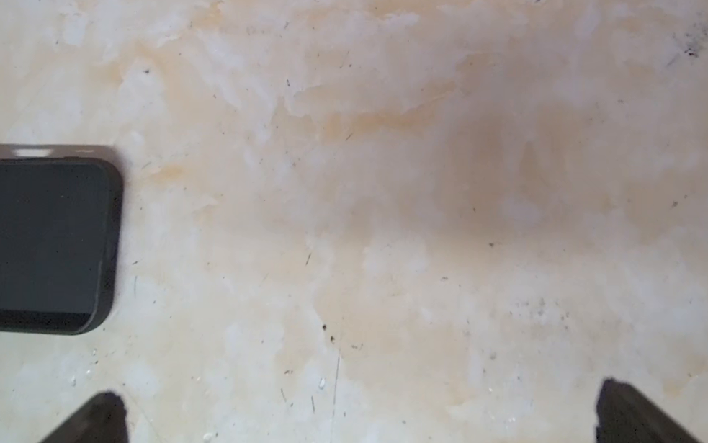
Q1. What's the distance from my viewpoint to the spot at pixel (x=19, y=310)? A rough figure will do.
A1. 23 centimeters.

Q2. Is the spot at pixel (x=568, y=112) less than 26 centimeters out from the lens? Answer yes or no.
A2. Yes.

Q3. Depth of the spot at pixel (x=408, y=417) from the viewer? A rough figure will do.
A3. 20 centimeters.

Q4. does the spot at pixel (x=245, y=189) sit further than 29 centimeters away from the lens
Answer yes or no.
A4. No.

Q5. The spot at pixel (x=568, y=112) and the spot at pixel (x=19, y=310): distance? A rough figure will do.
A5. 26 centimeters.

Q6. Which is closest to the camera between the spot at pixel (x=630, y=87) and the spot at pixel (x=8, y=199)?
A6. The spot at pixel (x=630, y=87).

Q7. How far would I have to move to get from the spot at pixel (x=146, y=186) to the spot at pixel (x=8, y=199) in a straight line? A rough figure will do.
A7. 7 centimeters.

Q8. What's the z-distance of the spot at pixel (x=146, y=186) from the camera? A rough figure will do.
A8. 23 centimeters.

